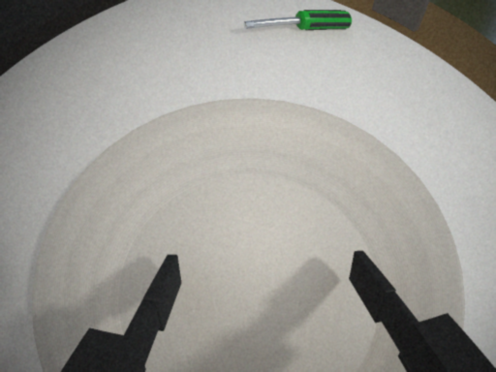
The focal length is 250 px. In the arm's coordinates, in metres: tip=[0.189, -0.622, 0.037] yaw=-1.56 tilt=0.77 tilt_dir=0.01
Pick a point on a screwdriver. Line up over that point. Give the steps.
Screwdriver: at (309, 20)
Spot straight below the gripper: (265, 275)
Offset right in the picture ≈ 0.068 m
Offset up in the picture ≈ 0.279 m
Picture right, in the arm's axes = (cos(yaw), sin(yaw)) = (cos(-1.56), sin(-1.56)) = (0.011, -1.000)
Picture up, in the arm's axes = (-sin(yaw), cos(yaw)) = (1.000, 0.011)
Move = offset right × picture right + offset up × picture up = 0.068 × (0.011, -1.000) + 0.279 × (1.000, 0.011) = (0.280, -0.065) m
New position = tip + move = (0.189, -0.622) + (0.280, -0.065) = (0.469, -0.687) m
Length of the move = √(0.280² + (-0.065)²) = 0.287 m
Lined up before moving (within 0.02 m)? 0.287 ≥ 0.02, so no
